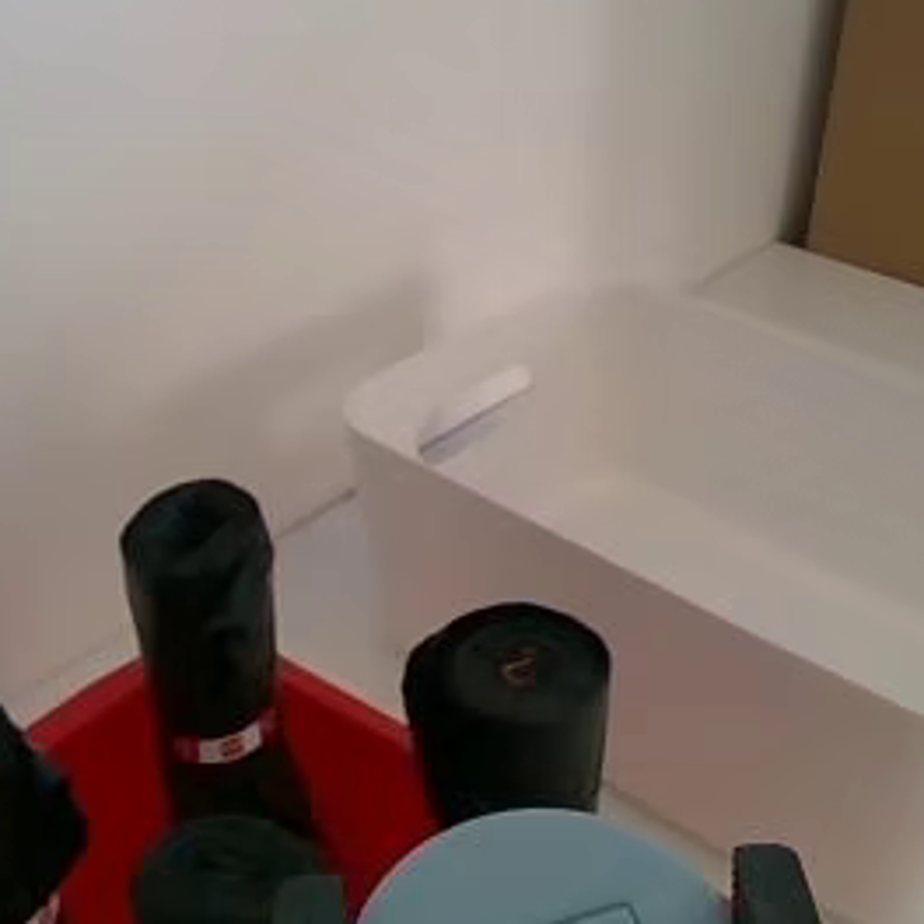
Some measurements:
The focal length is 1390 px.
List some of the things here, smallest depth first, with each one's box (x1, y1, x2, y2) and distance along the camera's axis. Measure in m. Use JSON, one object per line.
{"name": "black bag roll", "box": [402, 602, 609, 826], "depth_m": 0.346}
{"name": "black bag roll", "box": [119, 480, 315, 836], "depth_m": 0.396}

